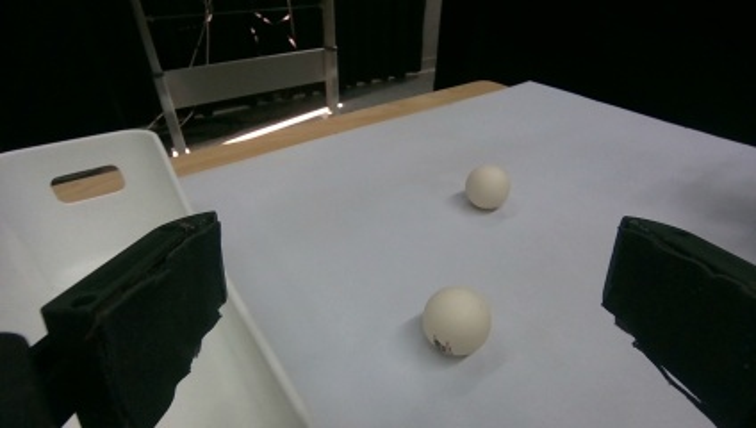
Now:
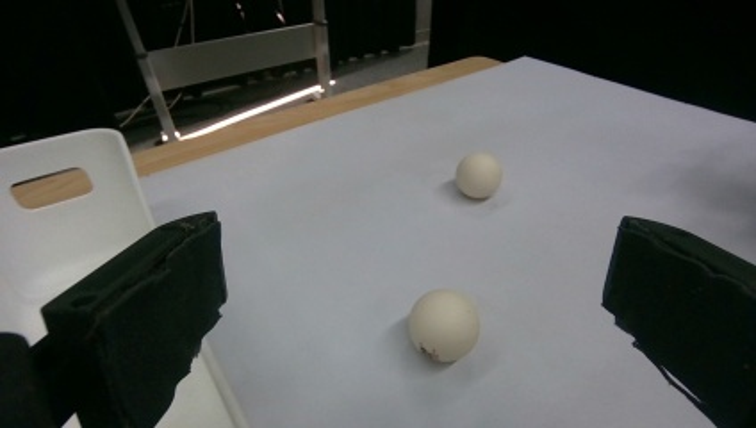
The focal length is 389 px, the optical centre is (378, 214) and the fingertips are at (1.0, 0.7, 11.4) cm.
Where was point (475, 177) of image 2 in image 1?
[484, 187]
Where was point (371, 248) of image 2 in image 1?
[384, 252]
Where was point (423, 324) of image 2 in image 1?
[436, 319]
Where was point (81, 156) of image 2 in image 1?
[116, 154]
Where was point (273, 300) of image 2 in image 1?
[288, 296]
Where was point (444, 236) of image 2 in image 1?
[455, 242]
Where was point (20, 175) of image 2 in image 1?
[59, 171]
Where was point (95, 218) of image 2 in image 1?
[125, 214]
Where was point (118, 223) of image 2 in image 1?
[151, 220]
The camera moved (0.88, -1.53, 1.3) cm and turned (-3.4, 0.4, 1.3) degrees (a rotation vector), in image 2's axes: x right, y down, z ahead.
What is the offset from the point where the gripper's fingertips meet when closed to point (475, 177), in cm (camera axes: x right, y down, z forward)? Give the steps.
In image 1: (484, 187)
Lens distortion: small
Corrected for the turn = (484, 187) rotated by (3.4, -0.4, -1.3) degrees = (481, 161)
Shift in y = 161 - 177 = -16 px
Pixels from centre = 161 - 214 = -53 px
Depth = (focal length × move down - pixels from centre × move ahead) / shift = (389 × (-1.53) - (-53) × 1.3) / (-16) = (-595.17 - (-68.9)) / (-16) = -526.27 / (-16) = 32.9 cm
Right of the camera = (x - centre x) × depth / focal length = (475 - 378) × 32.9 / 389 = 8.2 cm
Down from the camera = (y - centre y) × depth / focal length = (177 - 214) × 32.9 / 389 = -3.1 cm
From the fingertips = (right, down, depth) - fingertips = (8.2, -3.1, 32.9) - (1.0, 0.7, 11.4) = (7.2, -3.8, 21.5) cm
Would closing now pinch that exact spot? no
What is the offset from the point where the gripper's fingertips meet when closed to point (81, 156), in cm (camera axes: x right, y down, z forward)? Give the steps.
In image 1: (116, 154)
Lens distortion: small
Corrected for the turn = (116, 154) rotated by (3.4, -0.4, -1.3) degrees = (108, 136)
Shift in x = 108 - 81 = 27 px
Pixels from centre = 108 - 378 = -270 px
Depth = (focal length × move right - pixels from centre × move ahead) / shift = (389 × 0.88 - (-270) × 1.3) / 27 = (342.32 - (-351)) / 27 = 693.32 / 27 = 25.7 cm
Right of the camera ≈ -19.9 cm
Down from the camera ≈ -3.9 cm
From the fingertips = (right, down, depth) - fingertips = (-19.9, -3.9, 25.7) - (1.0, 0.7, 11.4) = (-20.9, -4.6, 14.3) cm
Would closing now pinch that exact spot? no
